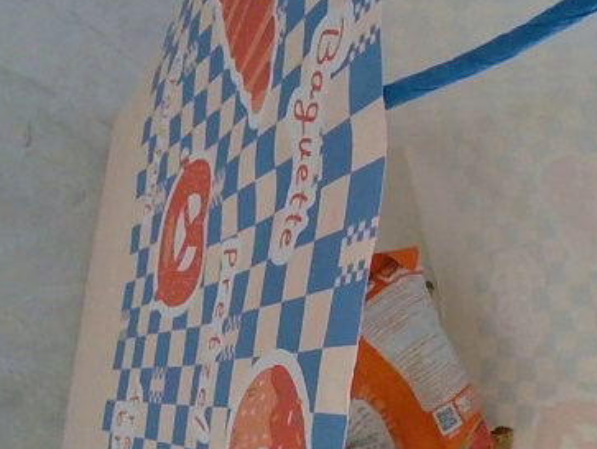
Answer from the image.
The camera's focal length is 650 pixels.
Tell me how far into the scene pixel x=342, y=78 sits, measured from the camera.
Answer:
The distance between the lens and pixel x=342, y=78 is 13cm.
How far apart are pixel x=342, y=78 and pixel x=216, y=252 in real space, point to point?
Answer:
Pixel x=216, y=252 lies at a distance from pixel x=342, y=78 of about 7cm.
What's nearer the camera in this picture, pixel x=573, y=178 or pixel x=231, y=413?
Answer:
Looking at pixel x=573, y=178 and pixel x=231, y=413, what sits nearer the lens is pixel x=231, y=413.
